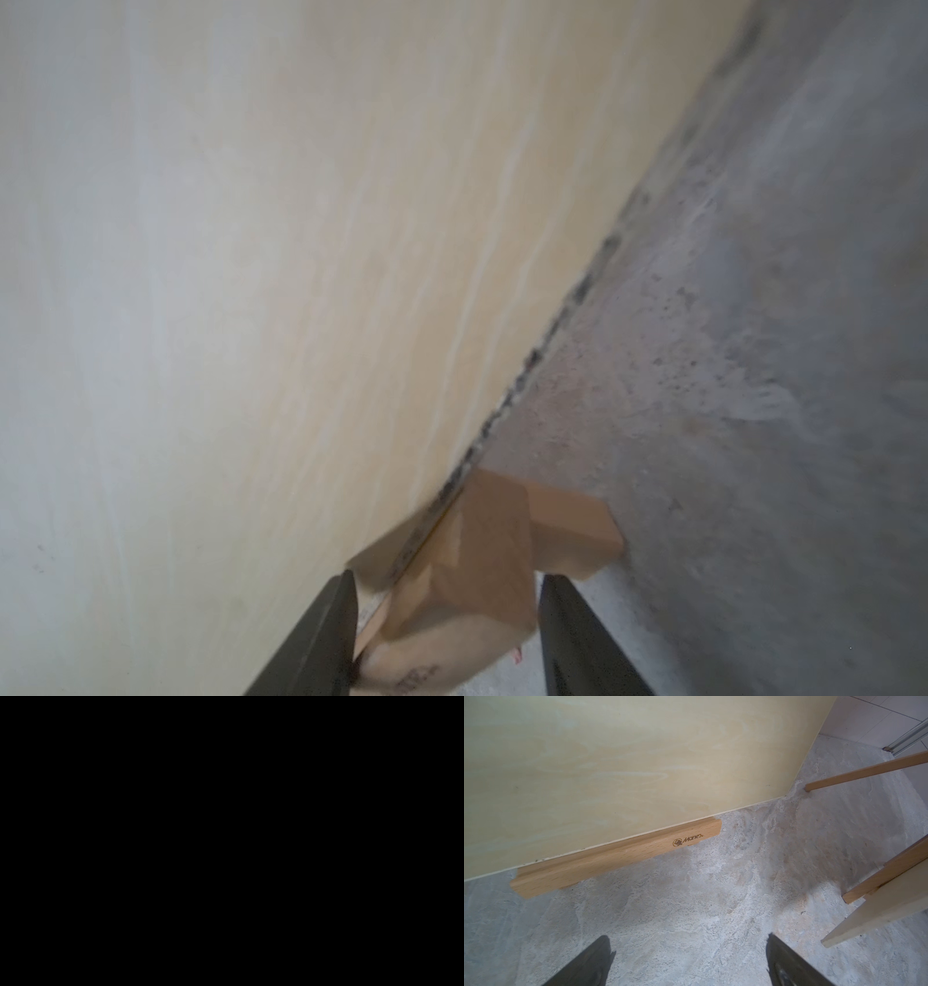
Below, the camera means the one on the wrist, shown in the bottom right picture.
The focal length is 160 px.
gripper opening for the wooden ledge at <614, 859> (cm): 2.3
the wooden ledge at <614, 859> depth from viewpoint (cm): 14.9
